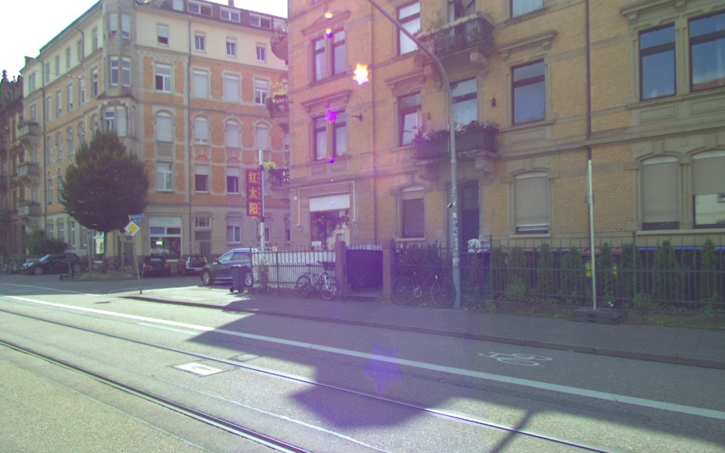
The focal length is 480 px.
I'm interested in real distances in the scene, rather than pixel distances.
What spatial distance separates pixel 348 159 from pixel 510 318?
12564 mm

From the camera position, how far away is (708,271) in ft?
29.5

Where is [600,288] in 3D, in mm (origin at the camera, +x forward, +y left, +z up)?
(10022, -4764, -1215)

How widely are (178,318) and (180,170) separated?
2872 cm

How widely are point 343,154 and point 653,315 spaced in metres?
15.1

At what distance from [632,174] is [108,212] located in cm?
2771

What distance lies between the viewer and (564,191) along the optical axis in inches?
626

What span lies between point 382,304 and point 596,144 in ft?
27.7

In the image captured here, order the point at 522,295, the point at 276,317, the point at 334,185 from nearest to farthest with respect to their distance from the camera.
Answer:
1. the point at 522,295
2. the point at 276,317
3. the point at 334,185

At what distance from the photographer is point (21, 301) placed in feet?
49.6

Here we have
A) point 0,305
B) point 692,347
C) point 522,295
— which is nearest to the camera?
point 692,347

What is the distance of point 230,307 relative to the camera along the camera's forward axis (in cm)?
1268

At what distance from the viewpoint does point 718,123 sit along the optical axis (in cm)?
1338

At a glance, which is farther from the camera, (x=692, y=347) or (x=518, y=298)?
(x=518, y=298)

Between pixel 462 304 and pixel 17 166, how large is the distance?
50.2 meters

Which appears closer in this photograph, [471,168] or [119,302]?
[119,302]

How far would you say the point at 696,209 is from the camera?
13957mm

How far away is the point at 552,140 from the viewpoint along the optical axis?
16173 millimetres

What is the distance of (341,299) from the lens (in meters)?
13.4

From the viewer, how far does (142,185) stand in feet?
101

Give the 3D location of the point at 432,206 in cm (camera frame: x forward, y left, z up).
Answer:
(1874, -266, 74)

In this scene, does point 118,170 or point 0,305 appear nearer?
point 0,305

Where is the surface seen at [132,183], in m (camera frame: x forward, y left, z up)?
(29.59, 14.55, 2.65)
